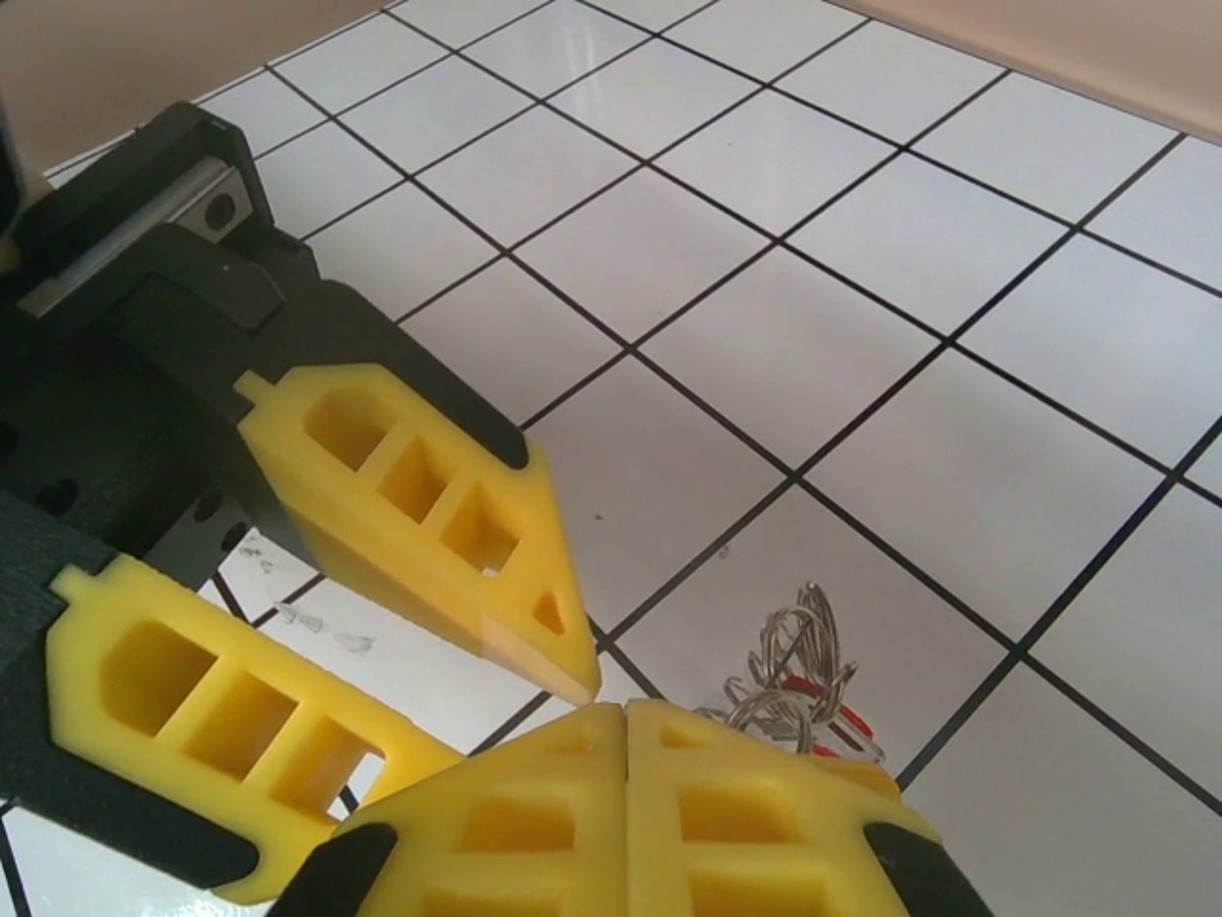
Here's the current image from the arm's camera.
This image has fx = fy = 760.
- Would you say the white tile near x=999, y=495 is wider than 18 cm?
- no
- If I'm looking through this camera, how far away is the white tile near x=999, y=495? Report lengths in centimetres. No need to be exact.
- around 29 cm
